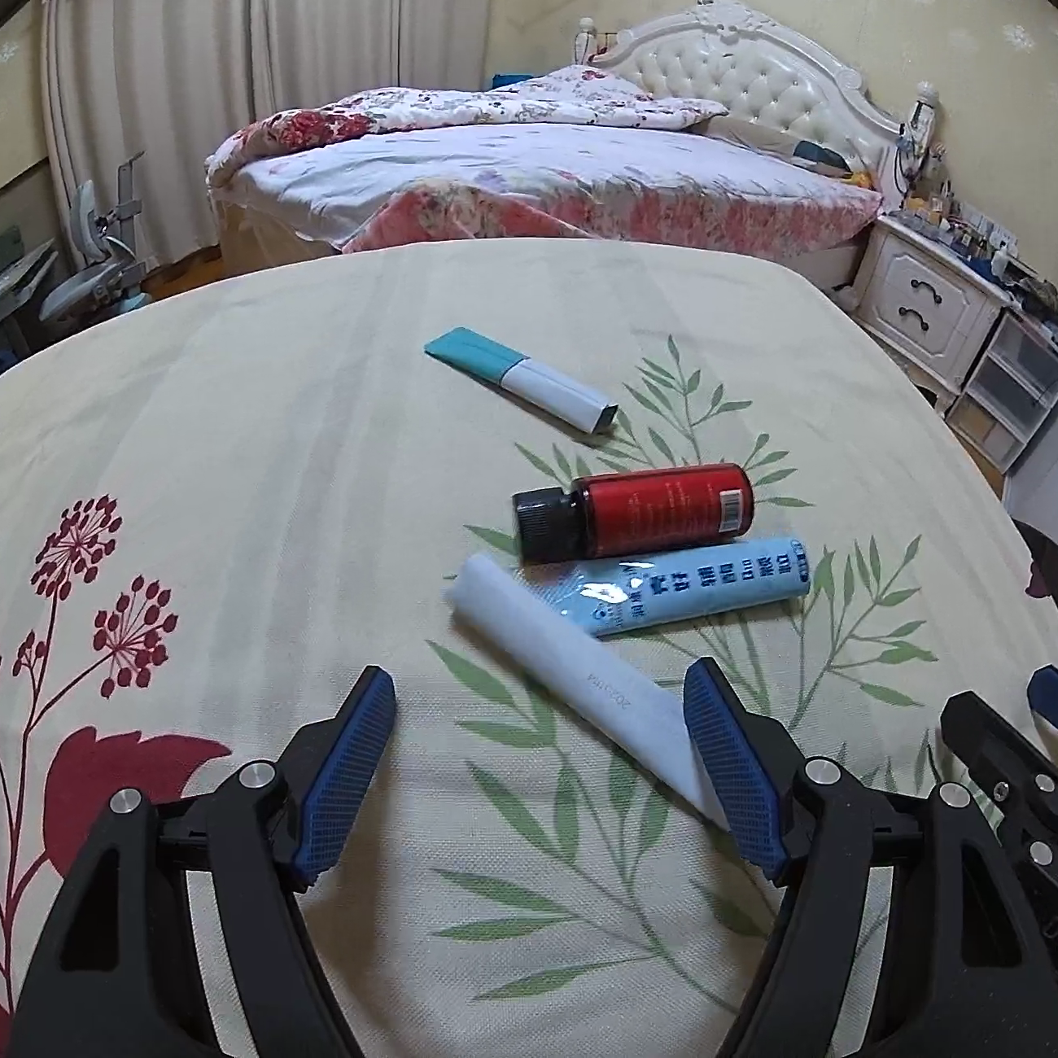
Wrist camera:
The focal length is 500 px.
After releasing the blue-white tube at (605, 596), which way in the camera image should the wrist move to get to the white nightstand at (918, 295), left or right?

right

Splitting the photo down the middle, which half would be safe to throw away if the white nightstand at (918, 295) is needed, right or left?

left

